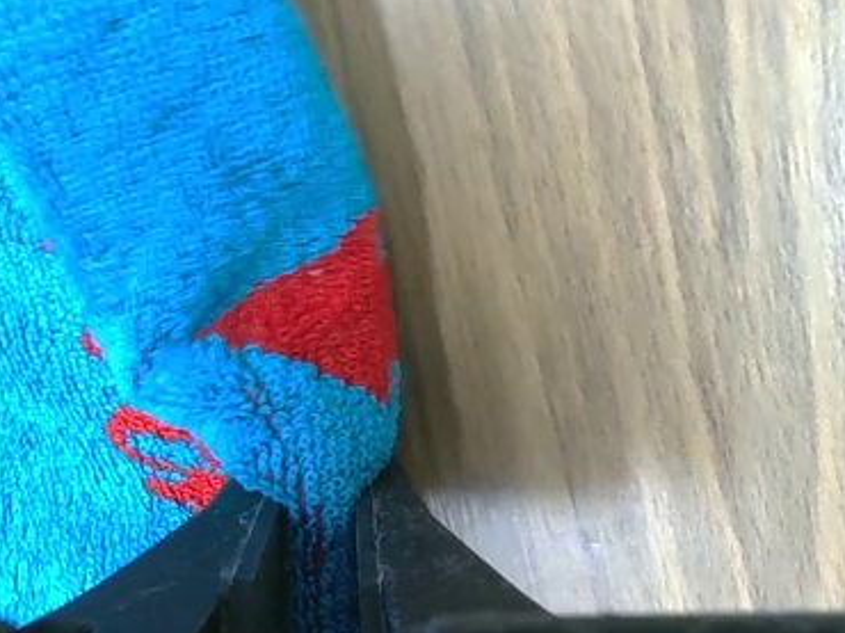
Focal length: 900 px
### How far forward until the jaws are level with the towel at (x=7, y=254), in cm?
2.1 cm

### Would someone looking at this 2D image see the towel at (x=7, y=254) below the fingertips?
no

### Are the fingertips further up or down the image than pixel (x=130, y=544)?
up

